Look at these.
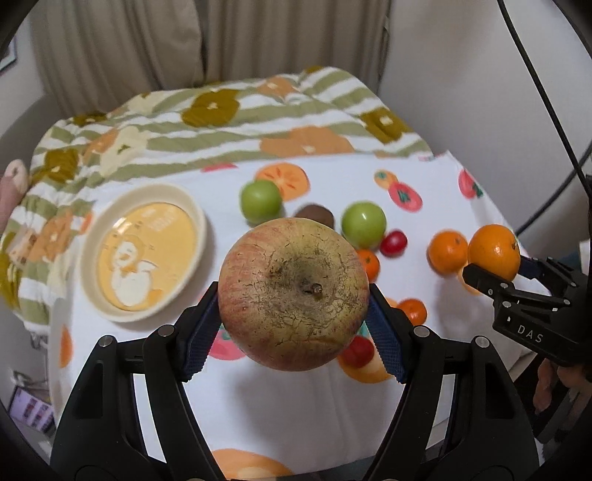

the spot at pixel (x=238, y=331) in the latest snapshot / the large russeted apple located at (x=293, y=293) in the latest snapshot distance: 3 cm
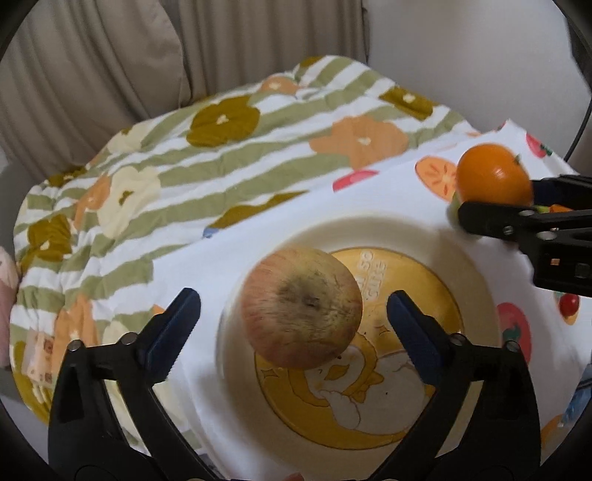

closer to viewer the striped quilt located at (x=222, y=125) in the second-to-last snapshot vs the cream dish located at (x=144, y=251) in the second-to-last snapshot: the cream dish
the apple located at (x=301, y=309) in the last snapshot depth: 11 cm
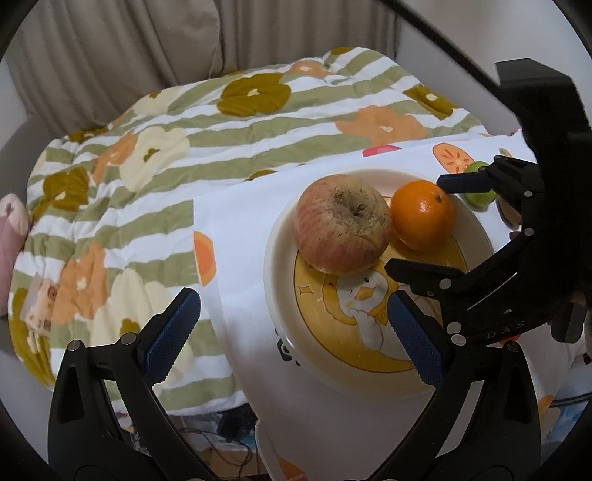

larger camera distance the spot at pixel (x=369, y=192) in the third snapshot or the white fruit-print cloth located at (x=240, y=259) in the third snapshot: the white fruit-print cloth located at (x=240, y=259) in the third snapshot
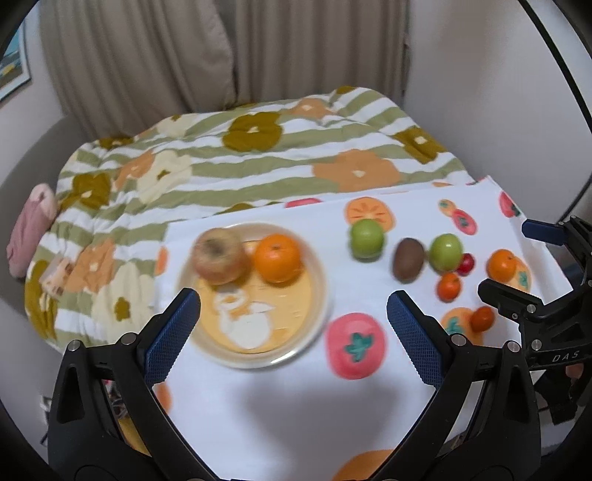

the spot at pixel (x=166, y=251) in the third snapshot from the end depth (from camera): 44 cm
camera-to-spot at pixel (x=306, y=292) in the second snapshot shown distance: 11 cm
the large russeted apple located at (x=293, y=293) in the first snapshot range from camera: 8 cm
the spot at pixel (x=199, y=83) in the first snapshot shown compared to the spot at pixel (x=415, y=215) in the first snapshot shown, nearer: the spot at pixel (x=415, y=215) in the first snapshot shown
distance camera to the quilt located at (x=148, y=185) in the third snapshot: 53 cm
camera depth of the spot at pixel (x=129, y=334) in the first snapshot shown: 19 cm
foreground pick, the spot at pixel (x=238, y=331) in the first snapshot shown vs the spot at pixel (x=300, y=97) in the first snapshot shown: the spot at pixel (x=238, y=331) in the first snapshot shown
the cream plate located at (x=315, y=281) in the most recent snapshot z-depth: 28 cm
